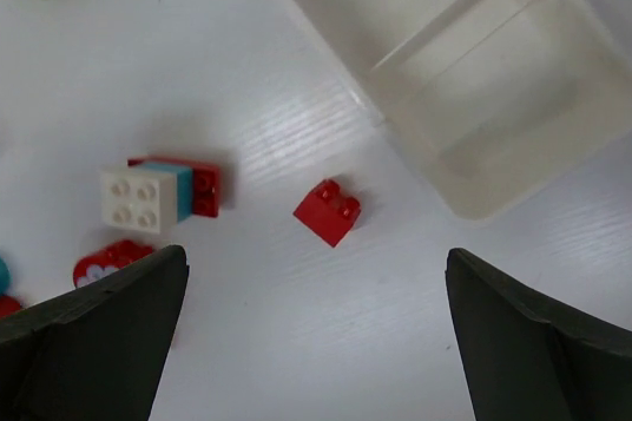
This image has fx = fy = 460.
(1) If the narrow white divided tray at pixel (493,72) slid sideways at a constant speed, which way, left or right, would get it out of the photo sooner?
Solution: Right.
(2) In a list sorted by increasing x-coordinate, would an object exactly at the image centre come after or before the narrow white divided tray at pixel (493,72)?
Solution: Before.
